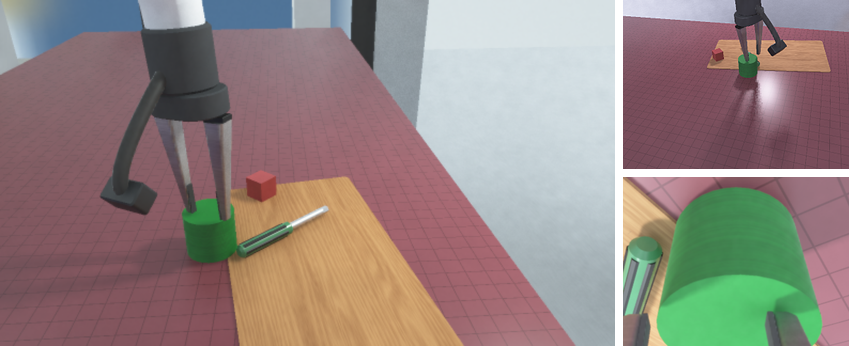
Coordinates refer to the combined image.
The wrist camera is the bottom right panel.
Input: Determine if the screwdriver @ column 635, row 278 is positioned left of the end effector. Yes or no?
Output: Yes.
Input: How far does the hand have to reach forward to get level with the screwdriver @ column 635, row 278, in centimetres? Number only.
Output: 4.1
